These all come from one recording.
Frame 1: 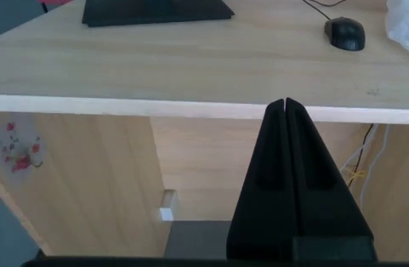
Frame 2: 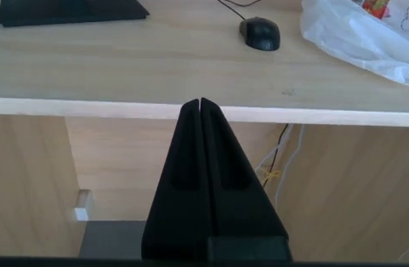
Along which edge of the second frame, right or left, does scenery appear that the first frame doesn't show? right
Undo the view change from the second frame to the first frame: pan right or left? right
